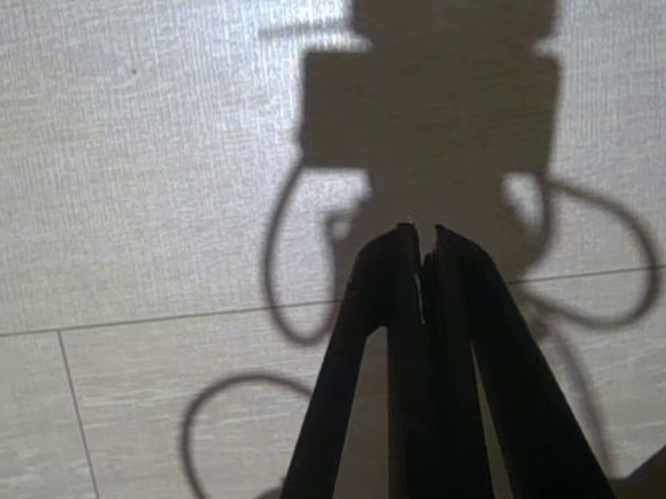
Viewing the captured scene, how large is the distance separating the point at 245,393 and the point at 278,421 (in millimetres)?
26

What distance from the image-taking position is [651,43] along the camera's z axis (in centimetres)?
44.1

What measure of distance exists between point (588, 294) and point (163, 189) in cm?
23.7

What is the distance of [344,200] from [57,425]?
21.5 cm

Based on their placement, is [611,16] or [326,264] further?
[326,264]

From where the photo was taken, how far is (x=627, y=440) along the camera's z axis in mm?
497

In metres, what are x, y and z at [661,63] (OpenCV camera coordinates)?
(0.166, -0.093, 0.444)

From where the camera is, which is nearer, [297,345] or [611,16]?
[611,16]

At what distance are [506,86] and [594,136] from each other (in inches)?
2.08

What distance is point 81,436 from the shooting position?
50.7cm

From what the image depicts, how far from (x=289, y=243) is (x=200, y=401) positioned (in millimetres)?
108

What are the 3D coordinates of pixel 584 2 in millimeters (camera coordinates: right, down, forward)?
(125, -122, 437)

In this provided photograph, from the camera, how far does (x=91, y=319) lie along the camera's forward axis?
0.488 meters

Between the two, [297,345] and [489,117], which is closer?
[489,117]

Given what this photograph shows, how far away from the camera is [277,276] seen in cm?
47.8

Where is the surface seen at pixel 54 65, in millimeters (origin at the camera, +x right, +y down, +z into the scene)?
(-142, -94, 453)

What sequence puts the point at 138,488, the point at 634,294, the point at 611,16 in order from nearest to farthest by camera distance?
1. the point at 611,16
2. the point at 634,294
3. the point at 138,488

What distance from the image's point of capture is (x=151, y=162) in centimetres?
46.4

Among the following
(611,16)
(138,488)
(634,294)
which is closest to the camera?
(611,16)

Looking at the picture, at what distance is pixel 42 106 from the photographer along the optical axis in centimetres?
45.9

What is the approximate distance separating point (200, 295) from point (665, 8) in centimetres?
28.3

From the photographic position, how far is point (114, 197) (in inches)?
18.48

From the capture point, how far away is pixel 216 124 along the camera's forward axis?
459 mm
